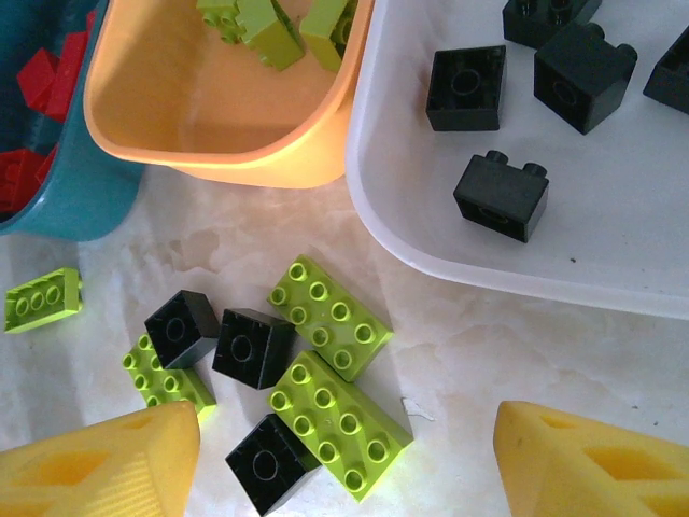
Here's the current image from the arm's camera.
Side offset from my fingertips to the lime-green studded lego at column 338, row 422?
0.3 cm to the left.
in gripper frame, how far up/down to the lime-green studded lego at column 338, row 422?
6.9 cm down.
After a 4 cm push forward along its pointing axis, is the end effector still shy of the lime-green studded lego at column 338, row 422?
Yes.
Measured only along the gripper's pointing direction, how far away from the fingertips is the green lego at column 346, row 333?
9.9 cm.
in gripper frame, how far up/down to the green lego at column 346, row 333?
4.6 cm down.
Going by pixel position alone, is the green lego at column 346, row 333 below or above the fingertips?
Above.
